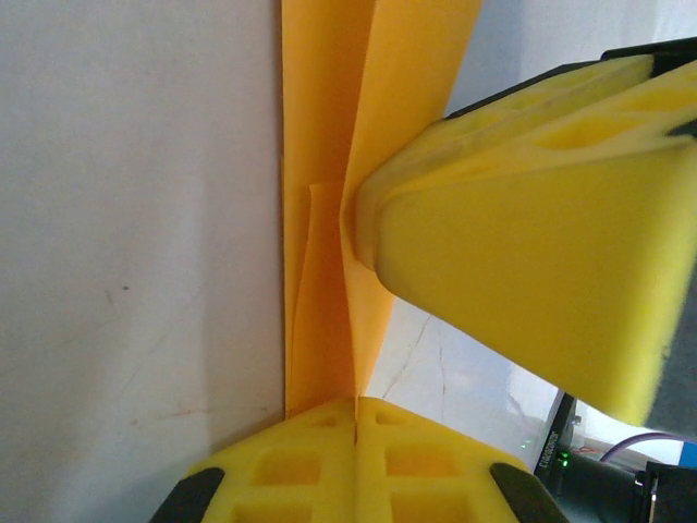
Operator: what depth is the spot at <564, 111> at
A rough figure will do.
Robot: Approx. 0.07 m
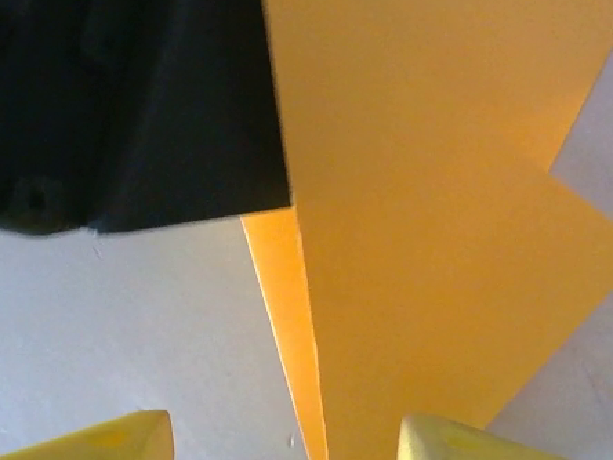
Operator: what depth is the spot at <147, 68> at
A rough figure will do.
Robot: Approx. 0.08 m
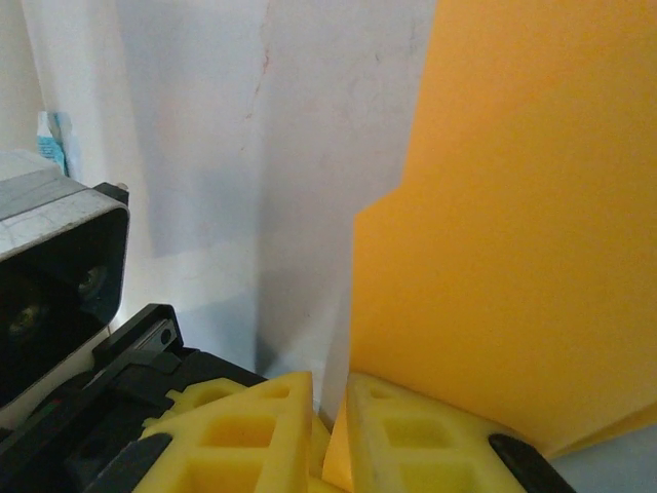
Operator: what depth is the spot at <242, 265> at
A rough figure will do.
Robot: Approx. 0.16 m
